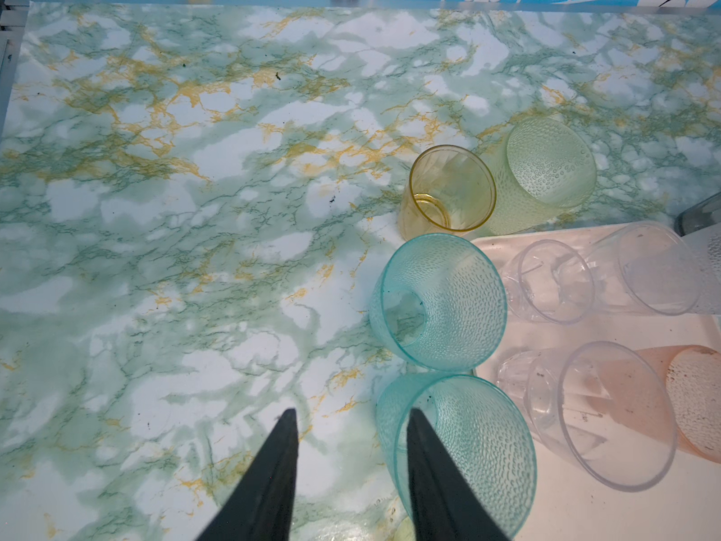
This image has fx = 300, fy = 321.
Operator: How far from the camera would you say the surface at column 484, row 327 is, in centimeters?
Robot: 19.9
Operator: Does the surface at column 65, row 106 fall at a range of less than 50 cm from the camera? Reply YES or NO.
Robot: YES
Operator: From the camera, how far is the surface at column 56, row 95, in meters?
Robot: 0.294
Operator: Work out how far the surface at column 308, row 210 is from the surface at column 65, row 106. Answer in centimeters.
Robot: 27.1
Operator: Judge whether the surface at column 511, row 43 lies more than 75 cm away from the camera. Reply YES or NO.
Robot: NO
